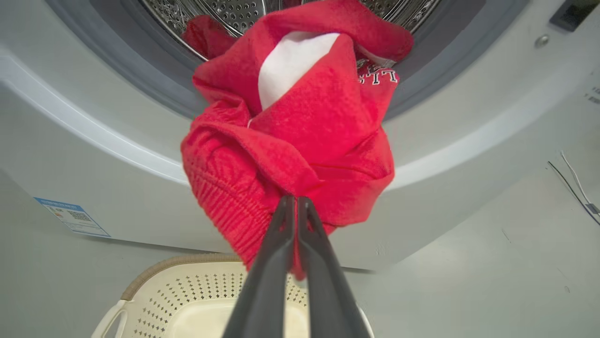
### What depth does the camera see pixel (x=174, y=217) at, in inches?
around 11.0 in

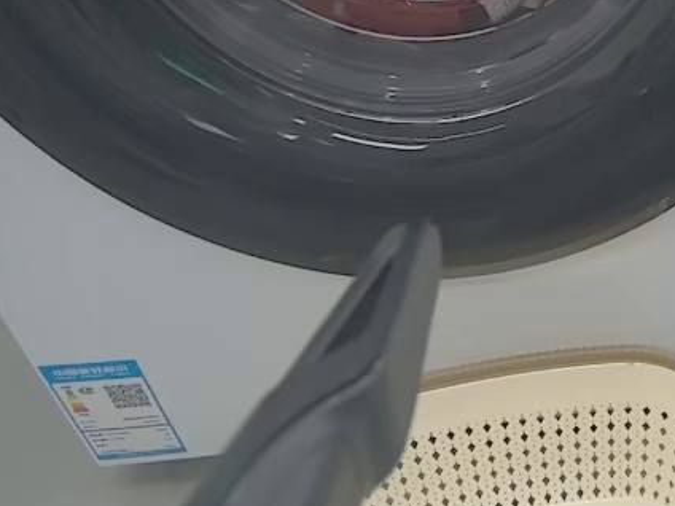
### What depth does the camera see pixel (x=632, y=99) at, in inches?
around 14.7 in

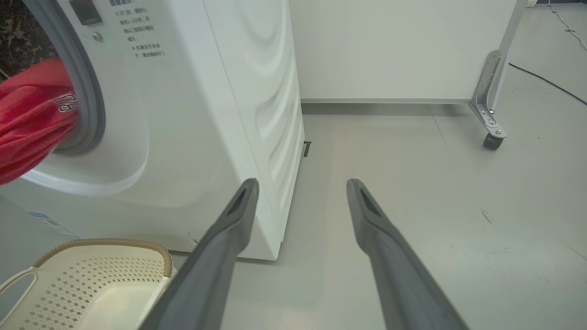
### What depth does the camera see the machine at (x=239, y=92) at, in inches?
around 10.5 in

